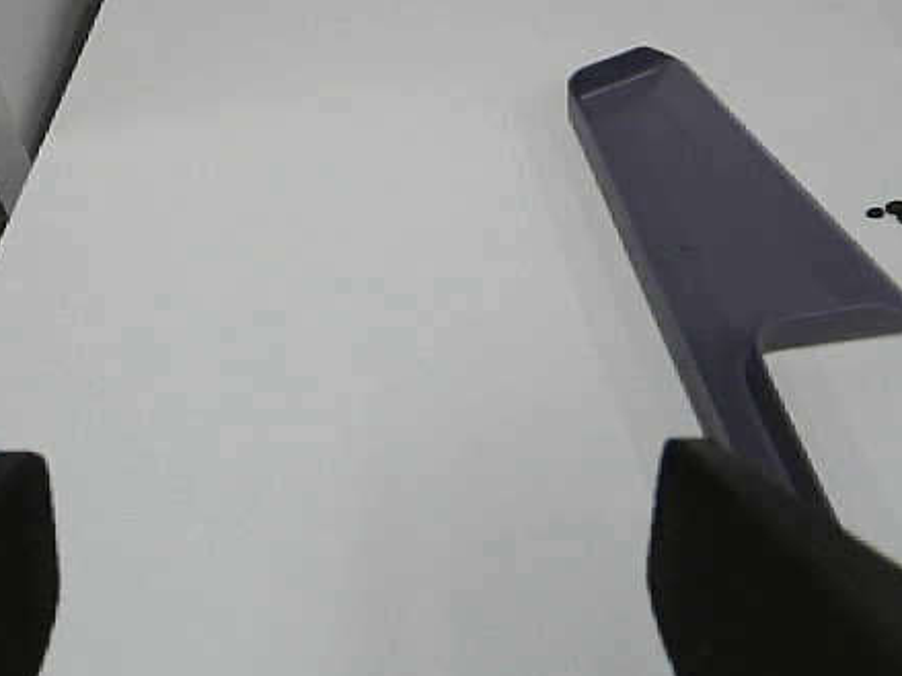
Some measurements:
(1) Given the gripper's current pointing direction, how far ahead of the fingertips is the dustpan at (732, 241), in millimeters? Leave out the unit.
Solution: 372
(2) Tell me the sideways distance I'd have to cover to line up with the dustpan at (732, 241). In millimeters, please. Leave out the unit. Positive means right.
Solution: 197
